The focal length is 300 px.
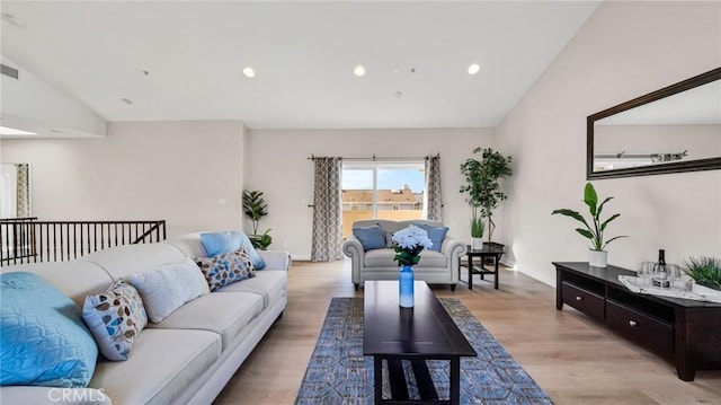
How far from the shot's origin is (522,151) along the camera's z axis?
199 inches

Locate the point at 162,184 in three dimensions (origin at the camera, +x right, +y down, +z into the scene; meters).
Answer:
(-3.81, -0.35, 5.83)

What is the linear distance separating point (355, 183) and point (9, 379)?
5472 mm

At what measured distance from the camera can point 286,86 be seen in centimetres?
468

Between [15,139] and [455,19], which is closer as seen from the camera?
[455,19]

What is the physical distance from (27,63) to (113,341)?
17.4 ft

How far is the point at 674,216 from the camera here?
104 inches

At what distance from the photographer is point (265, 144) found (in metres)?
6.16

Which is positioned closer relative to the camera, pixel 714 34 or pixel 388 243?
pixel 714 34

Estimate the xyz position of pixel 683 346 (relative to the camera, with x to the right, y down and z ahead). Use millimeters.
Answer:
(2190, 978, 2053)

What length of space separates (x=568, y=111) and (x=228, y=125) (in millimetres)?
5525

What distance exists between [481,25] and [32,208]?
834cm

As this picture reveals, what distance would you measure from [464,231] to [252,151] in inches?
180

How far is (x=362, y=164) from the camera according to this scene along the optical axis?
20.2 ft

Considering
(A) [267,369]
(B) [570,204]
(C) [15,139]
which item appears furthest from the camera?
(C) [15,139]

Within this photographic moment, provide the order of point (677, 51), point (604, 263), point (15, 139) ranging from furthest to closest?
point (15, 139)
point (604, 263)
point (677, 51)

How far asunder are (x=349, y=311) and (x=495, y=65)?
12.4ft

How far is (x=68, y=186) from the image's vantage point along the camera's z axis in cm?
583

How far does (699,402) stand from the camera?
1853 millimetres

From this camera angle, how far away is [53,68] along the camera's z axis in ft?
14.3

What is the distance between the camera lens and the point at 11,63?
168 inches

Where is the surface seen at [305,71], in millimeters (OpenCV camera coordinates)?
(-785, -1878, 4348)

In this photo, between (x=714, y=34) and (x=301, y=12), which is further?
(x=301, y=12)
